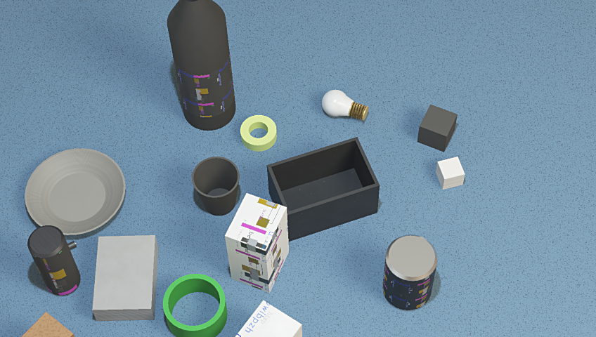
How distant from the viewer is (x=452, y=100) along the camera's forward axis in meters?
1.90

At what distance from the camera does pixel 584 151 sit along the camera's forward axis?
1.84 meters

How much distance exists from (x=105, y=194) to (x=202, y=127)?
7.64 inches

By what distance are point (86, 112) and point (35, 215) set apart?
216 mm

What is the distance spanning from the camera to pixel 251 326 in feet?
5.30

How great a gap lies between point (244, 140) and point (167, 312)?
334 millimetres

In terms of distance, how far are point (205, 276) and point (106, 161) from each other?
0.28 m

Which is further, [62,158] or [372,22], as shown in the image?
[372,22]

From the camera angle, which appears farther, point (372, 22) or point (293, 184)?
point (372, 22)

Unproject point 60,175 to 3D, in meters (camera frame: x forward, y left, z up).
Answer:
(1.828, 0.381, -0.012)

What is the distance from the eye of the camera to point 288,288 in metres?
1.72

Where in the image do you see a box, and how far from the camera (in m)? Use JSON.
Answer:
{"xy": [257, 242], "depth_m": 1.606}

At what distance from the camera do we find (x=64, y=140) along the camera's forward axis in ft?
6.14

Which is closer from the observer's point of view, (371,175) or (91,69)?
(371,175)

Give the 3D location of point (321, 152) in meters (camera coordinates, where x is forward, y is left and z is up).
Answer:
(1.752, -0.036, 0.025)

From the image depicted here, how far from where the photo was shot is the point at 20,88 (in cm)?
192.7

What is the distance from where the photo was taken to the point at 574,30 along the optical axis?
6.460ft

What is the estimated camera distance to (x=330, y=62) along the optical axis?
6.373 feet
